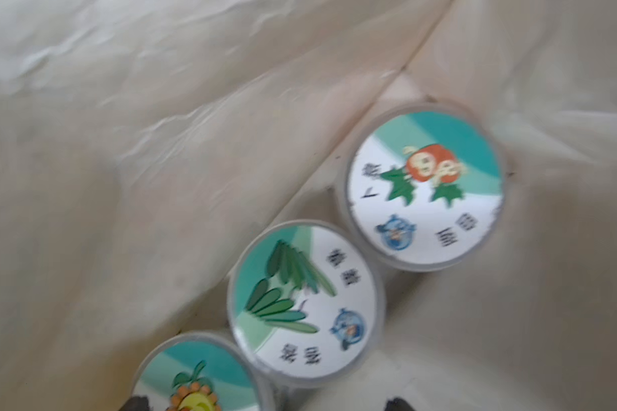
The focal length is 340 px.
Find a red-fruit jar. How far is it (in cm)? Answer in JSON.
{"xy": [424, 187], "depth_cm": 16.9}
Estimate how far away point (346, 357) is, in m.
0.172
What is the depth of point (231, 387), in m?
0.186
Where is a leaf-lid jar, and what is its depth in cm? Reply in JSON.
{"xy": [305, 305], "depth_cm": 18.1}
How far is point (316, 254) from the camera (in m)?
0.185
